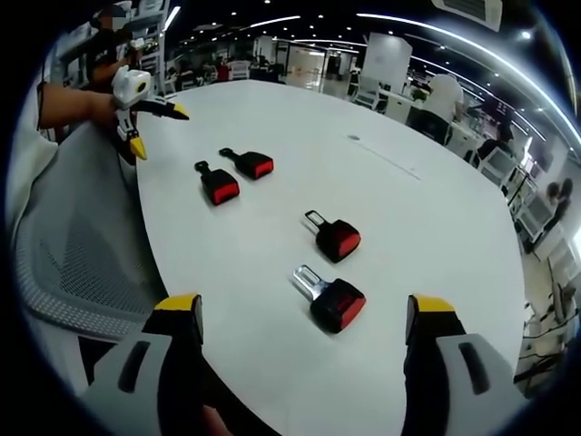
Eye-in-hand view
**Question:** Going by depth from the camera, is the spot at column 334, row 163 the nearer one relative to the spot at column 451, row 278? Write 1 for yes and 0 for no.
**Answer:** 0

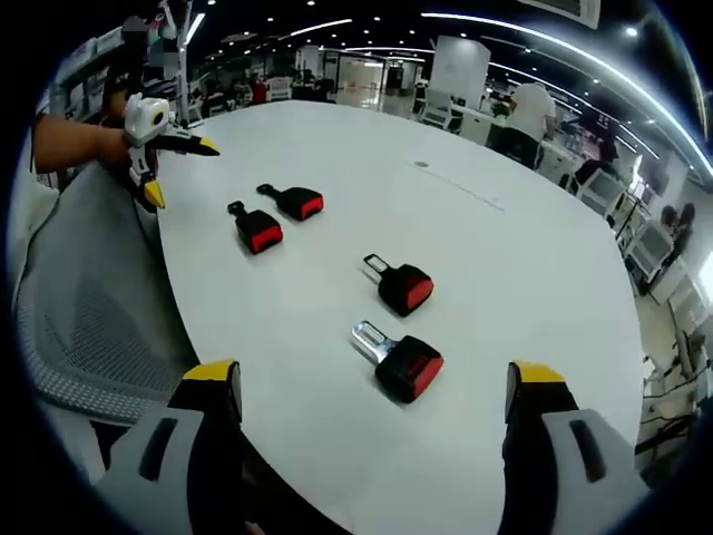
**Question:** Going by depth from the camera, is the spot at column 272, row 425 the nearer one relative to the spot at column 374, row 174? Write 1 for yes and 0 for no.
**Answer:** 1

